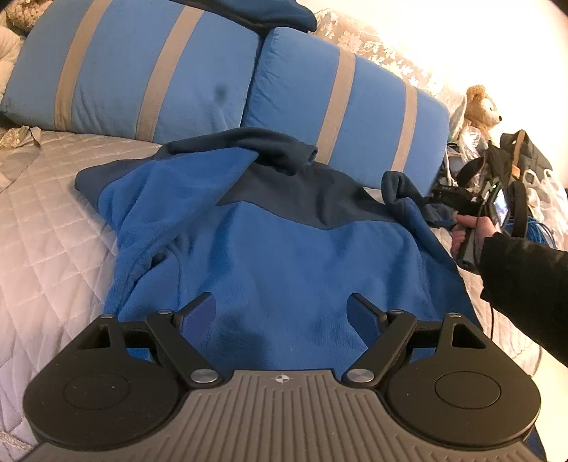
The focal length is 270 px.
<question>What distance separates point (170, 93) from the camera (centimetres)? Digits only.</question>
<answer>40.9</answer>
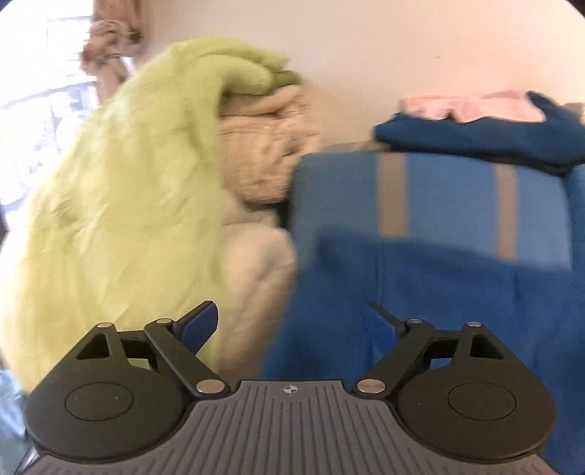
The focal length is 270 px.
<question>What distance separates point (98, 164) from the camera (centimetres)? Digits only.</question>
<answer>21.9</answer>
